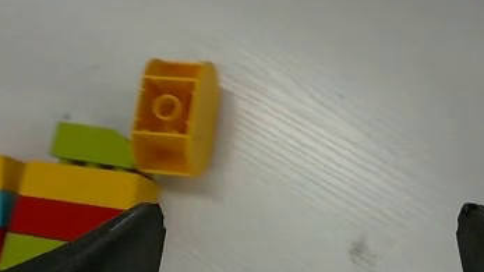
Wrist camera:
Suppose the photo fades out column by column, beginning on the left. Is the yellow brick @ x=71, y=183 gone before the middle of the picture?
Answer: yes
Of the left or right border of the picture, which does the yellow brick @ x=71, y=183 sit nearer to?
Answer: left
